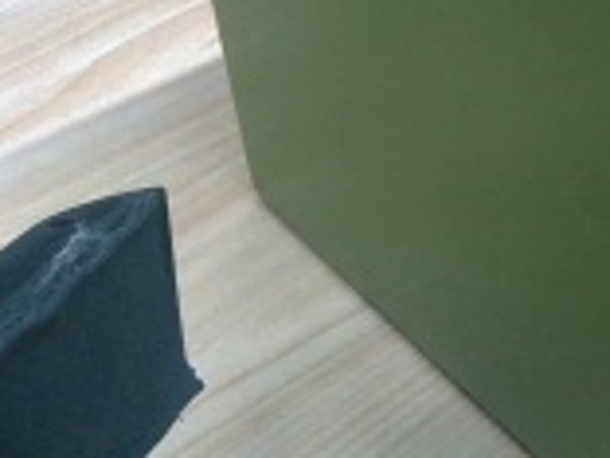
the sleeve at (518, 88)-the spot at (236, 88) closer to camera: sleeve at (518, 88)
the spot at (181, 119)/the spot at (130, 236) farther from lens: spot at (181, 119)
extra camera distance the spot at (60, 166) compared to the spot at (322, 33) (cm): 9.6
the spot at (252, 64) camera distance (cm): 19.0
distance camera to the spot at (322, 334) (cm): 20.1
range the spot at (130, 236) to the spot at (252, 64) (cm): 10.8
range the sleeve at (518, 88) to the spot at (322, 334) (cm): 10.0
